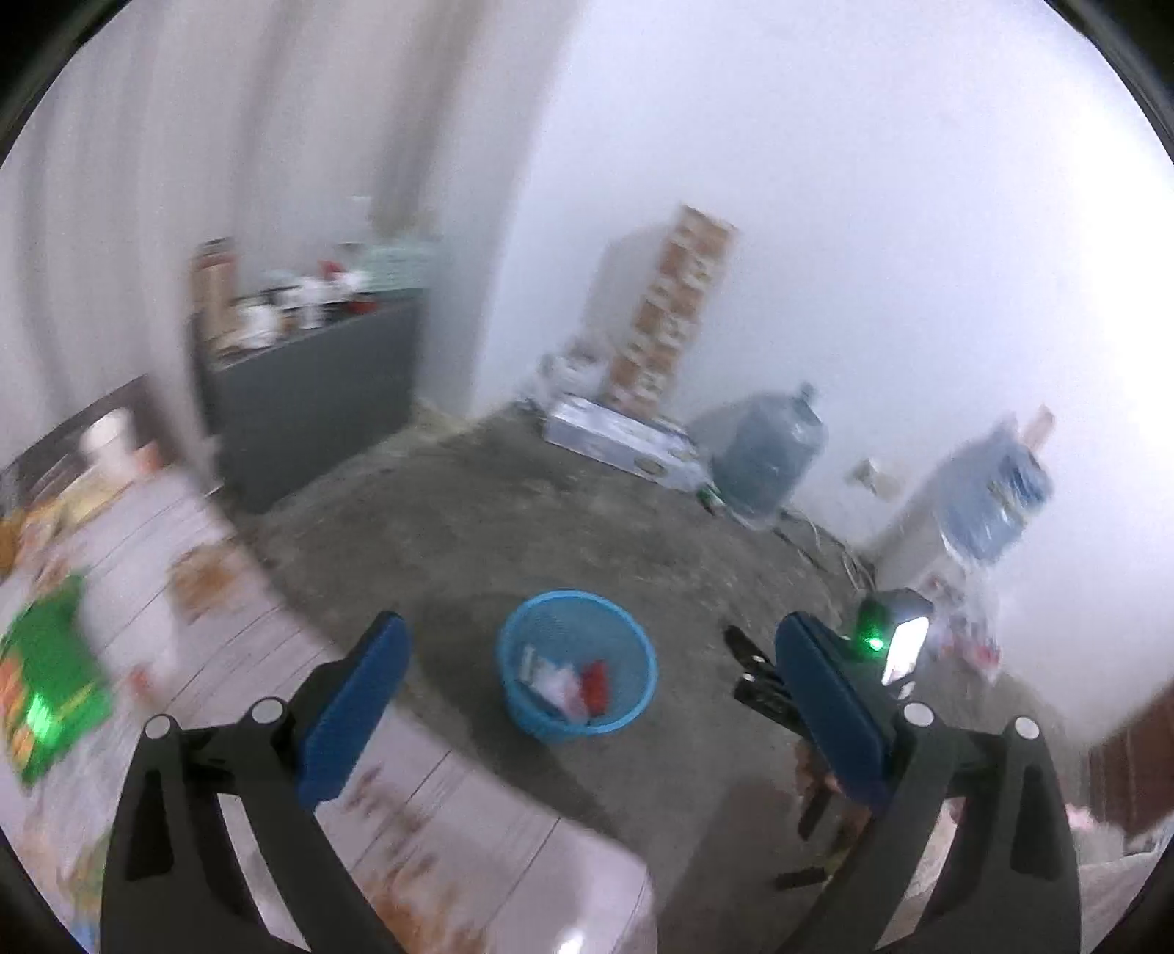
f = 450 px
farthest of the white patterned table at x=219, y=609 and the green light at x=874, y=642: white patterned table
distance from camera to the flat carton at x=624, y=439 (millimeters): 1357
length of the flat carton at x=624, y=439 (millimeters): 535
